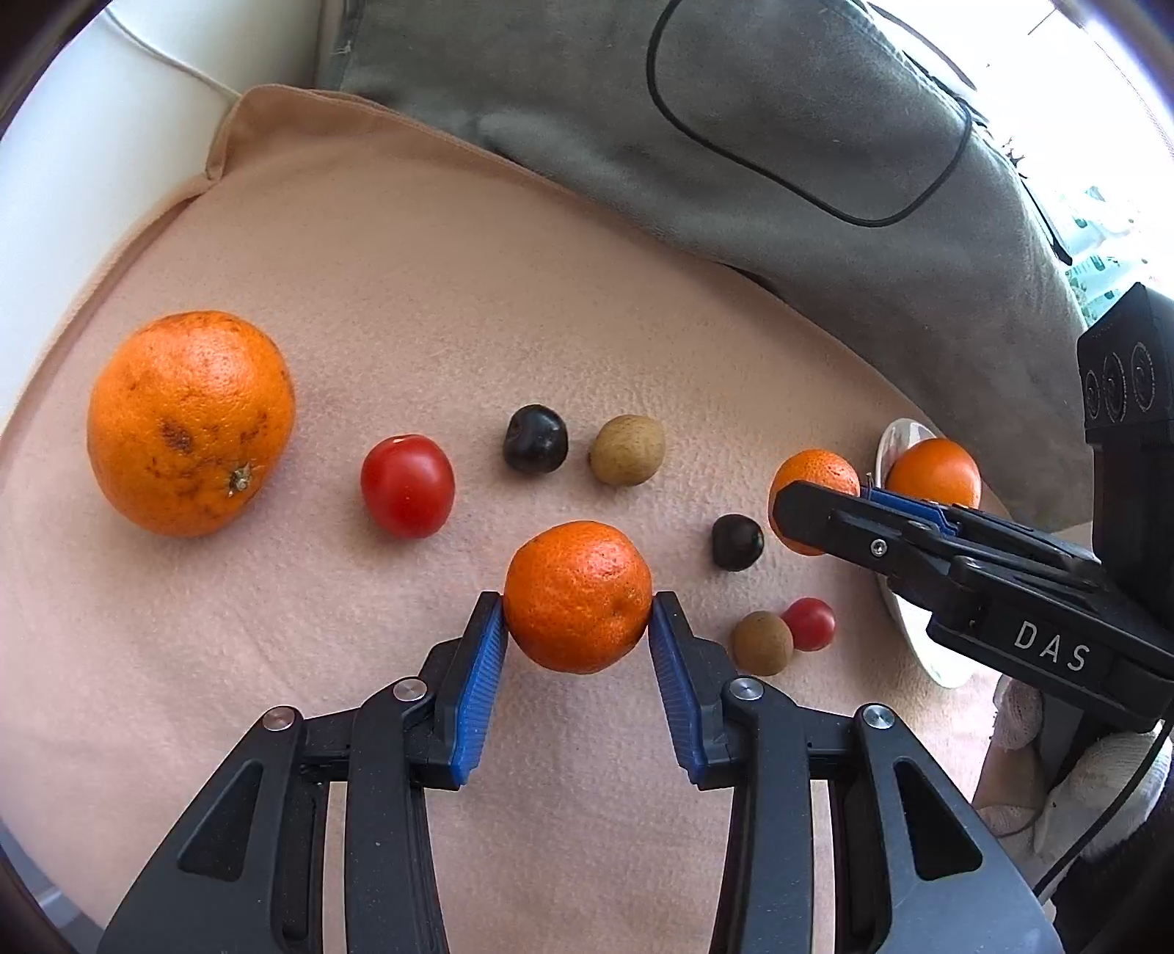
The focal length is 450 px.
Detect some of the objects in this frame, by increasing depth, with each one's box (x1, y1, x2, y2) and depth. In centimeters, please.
red cherry tomato: [360, 434, 455, 539], 12.7 cm
black round fruit: [503, 404, 568, 474], 15.6 cm
brown longan fruit: [730, 611, 794, 677], 16.1 cm
brown longan fruit: [588, 415, 666, 487], 16.4 cm
black round fruit: [711, 514, 764, 572], 17.3 cm
red cherry tomato: [781, 597, 836, 652], 17.3 cm
white plate: [874, 418, 985, 689], 20.4 cm

